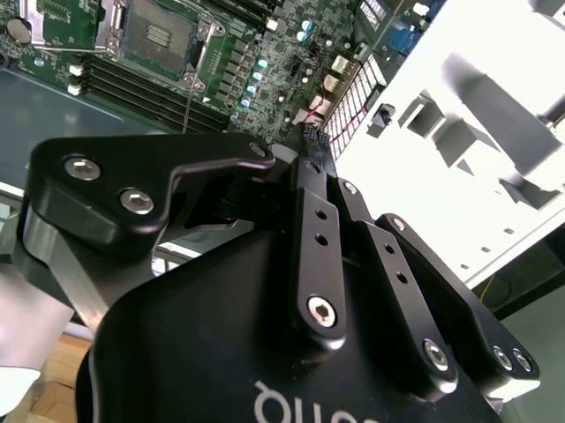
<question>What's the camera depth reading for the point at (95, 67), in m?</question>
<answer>about 0.326 m</answer>
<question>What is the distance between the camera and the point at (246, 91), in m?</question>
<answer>about 0.332 m</answer>
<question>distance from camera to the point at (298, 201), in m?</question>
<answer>about 0.101 m</answer>
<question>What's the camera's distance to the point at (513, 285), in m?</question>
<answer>about 1.720 m</answer>
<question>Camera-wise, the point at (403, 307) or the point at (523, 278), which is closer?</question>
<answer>the point at (403, 307)</answer>
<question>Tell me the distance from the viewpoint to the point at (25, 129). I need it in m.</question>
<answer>about 0.346 m</answer>
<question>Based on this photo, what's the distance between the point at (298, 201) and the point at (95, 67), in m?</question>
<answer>about 0.316 m</answer>
